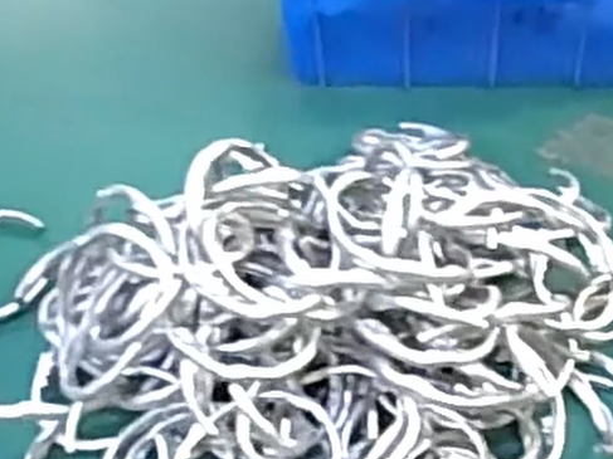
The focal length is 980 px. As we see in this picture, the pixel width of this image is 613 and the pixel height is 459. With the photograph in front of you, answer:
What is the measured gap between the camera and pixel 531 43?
0.52 meters

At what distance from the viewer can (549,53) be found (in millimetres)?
525

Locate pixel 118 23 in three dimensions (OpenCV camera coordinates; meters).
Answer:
(-0.114, -0.126, 0.645)

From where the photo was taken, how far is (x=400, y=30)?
524 mm

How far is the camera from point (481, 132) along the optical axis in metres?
0.52

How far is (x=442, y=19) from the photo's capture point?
20.41 inches

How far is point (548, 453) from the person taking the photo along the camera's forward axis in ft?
1.23

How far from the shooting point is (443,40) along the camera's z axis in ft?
1.73

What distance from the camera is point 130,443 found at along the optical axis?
0.39 metres

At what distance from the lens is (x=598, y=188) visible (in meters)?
0.48

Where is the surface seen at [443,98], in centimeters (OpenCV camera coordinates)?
(7.6, -7.1, 54.5)
